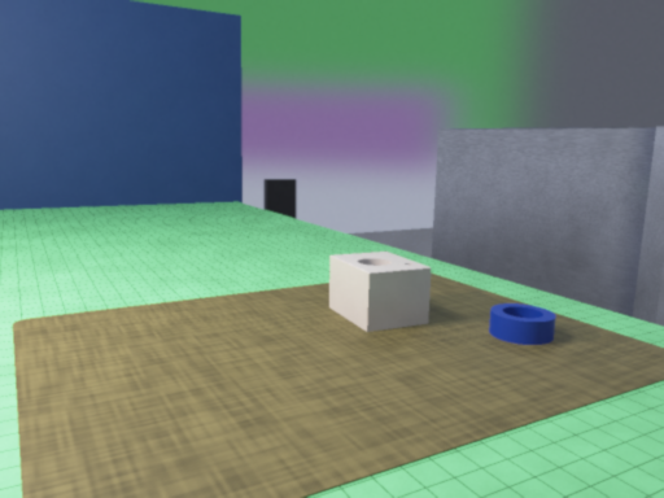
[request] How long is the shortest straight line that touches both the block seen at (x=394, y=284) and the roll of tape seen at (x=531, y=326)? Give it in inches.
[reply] 2.0 inches.
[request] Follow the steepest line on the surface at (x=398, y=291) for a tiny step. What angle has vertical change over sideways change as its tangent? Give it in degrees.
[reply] 90 degrees.
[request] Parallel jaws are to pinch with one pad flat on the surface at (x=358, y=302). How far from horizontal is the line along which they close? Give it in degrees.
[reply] 0 degrees.
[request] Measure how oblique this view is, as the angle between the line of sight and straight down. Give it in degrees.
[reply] 79 degrees.
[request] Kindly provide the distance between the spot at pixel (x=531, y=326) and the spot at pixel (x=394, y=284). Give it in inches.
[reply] 4.4 inches.
